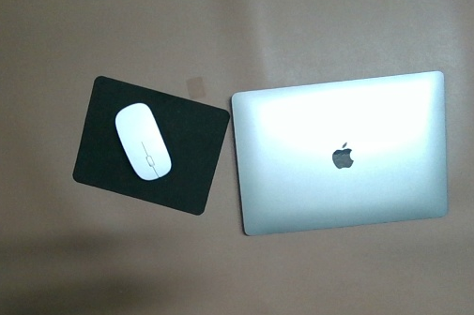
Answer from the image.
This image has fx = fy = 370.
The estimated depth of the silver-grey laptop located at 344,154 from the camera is 52.6cm.
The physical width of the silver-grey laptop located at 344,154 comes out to 20.8cm.
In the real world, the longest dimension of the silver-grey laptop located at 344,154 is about 30.0cm.
